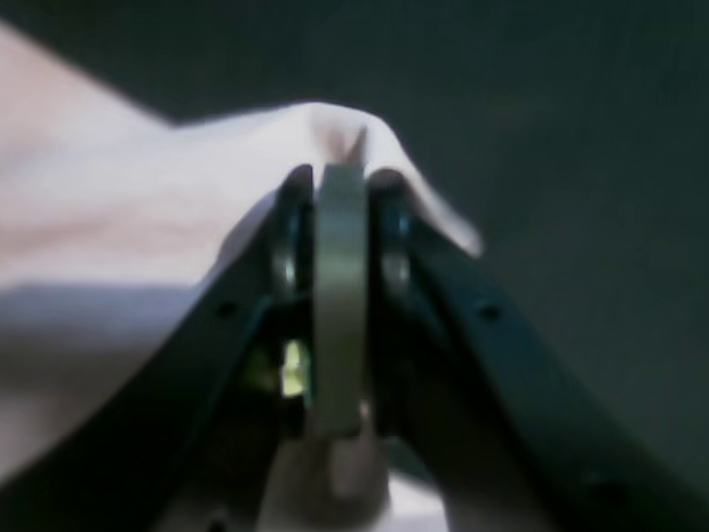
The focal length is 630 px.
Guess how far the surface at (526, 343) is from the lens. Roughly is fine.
3 inches.

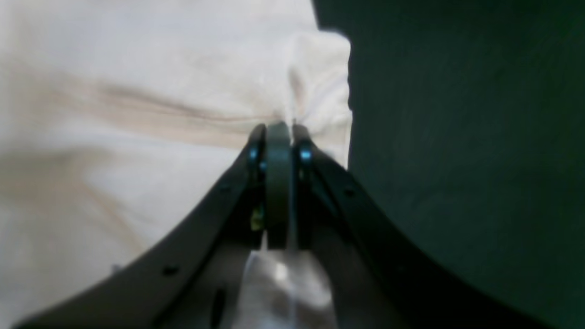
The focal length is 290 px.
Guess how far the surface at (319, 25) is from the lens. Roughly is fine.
5 inches.

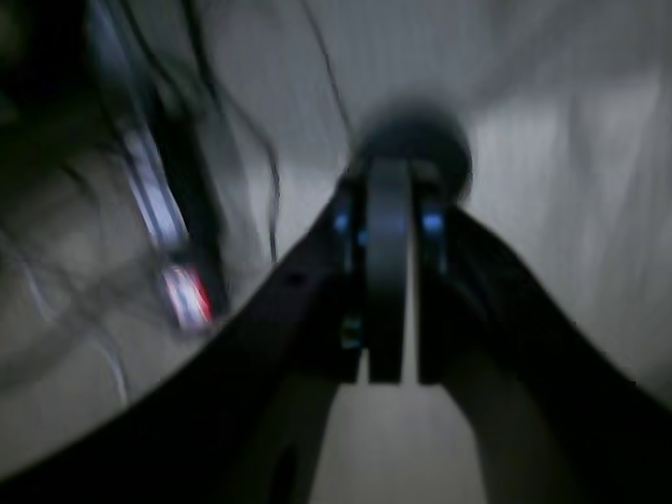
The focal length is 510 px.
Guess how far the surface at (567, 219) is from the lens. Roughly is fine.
9 inches.

